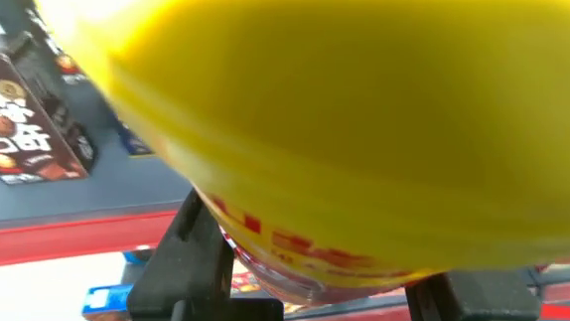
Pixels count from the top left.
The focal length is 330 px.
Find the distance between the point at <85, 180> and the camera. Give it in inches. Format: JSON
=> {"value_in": 13.3}
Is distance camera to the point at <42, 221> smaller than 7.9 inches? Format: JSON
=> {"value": false}
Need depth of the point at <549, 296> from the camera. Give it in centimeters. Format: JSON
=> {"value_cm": 65.4}
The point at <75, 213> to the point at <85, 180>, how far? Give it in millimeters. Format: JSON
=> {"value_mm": 41}
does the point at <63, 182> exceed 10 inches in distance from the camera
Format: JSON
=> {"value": true}
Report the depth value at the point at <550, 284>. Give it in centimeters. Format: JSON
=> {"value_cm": 64.5}
